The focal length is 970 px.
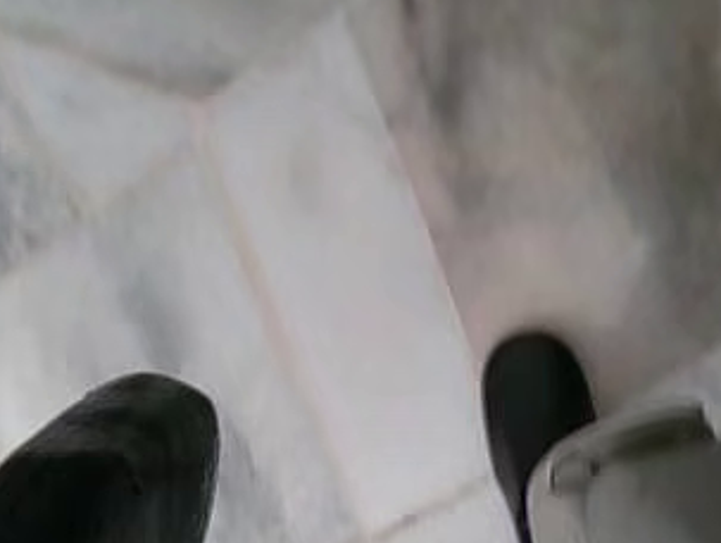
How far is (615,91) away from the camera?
1.961 feet

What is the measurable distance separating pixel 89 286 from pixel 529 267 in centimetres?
28.8

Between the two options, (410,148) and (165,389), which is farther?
(410,148)

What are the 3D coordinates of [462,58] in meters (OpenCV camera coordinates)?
(0.065, -0.131, 0.612)

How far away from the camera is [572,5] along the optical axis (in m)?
0.600

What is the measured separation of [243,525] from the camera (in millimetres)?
645

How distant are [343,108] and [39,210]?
0.211m

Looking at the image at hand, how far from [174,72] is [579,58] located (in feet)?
0.835

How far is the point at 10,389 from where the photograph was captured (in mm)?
669

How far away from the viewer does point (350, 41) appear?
622 millimetres

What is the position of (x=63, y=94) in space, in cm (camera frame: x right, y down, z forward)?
(-18.8, -11.2, 65.2)

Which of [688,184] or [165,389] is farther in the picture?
[688,184]

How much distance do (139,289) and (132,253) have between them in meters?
0.024

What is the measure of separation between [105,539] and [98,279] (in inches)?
23.74

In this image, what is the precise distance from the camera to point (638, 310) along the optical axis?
1.968 feet

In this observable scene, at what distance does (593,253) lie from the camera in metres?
0.603

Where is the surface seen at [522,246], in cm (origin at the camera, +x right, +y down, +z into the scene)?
(10.3, -1.5, 61.0)

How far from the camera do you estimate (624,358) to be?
0.602 meters

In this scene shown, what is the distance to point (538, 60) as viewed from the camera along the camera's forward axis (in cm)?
60.4

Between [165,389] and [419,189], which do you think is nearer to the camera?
[165,389]

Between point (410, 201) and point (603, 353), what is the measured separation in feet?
0.512
